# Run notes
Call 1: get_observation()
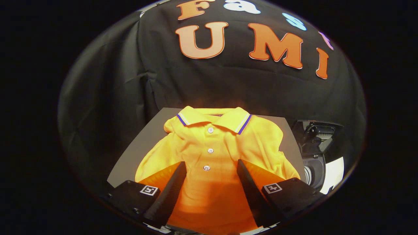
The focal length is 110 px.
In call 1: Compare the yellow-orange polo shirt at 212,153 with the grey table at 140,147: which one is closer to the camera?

the yellow-orange polo shirt

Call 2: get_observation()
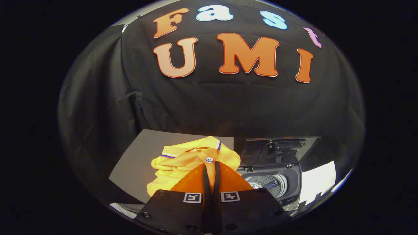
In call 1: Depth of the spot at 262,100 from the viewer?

about 70.2 centimetres

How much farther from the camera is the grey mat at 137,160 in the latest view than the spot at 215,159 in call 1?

13.1 centimetres

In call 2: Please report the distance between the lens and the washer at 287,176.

about 43.7 centimetres

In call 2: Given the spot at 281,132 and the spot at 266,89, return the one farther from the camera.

the spot at 281,132

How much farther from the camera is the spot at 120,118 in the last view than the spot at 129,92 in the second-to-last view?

9.5 centimetres

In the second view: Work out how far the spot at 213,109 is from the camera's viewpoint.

about 82.2 centimetres

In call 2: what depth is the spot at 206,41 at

about 46.6 centimetres

